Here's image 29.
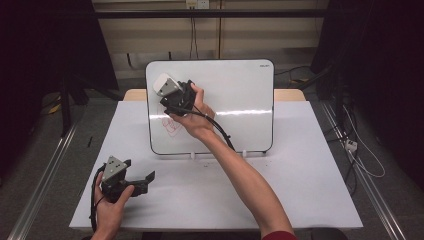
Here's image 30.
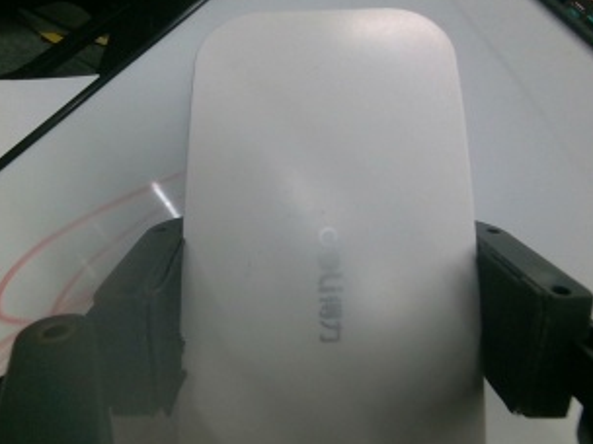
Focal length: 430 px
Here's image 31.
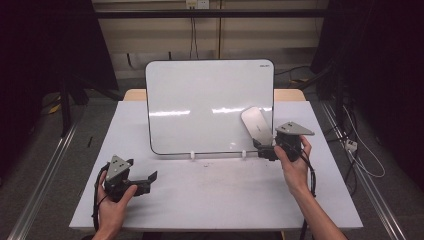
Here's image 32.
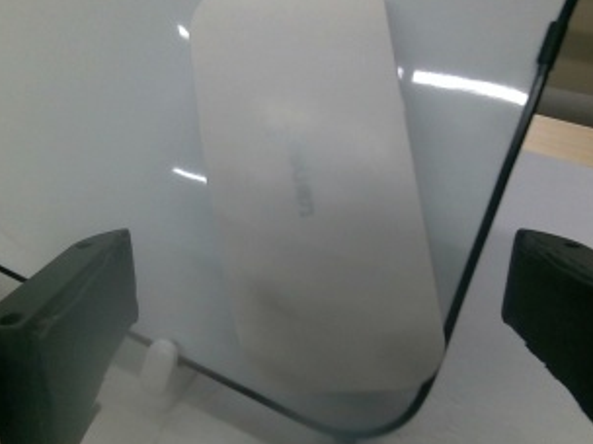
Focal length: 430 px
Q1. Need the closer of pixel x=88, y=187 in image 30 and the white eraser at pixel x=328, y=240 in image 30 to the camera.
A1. It looks like the white eraser at pixel x=328, y=240 in image 30 is nearer.

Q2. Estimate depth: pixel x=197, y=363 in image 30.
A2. 0.083 metres.

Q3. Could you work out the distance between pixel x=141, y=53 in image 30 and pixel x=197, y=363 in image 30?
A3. Just about 0.094 metres.

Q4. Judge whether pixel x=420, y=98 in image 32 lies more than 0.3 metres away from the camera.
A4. no

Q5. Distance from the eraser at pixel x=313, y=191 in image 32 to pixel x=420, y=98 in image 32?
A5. It comes to 0.046 metres.

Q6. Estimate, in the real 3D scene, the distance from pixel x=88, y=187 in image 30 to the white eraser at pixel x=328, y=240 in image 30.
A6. 0.077 metres or so.

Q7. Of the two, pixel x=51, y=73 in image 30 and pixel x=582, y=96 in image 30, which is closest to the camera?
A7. Pixel x=582, y=96 in image 30 is in front.

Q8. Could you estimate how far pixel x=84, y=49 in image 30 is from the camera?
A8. Somewhere near 1.394 metres.

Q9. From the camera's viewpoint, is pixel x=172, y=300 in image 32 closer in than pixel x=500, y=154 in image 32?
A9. no

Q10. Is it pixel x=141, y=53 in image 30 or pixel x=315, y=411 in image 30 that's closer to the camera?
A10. Pixel x=315, y=411 in image 30, it seems.

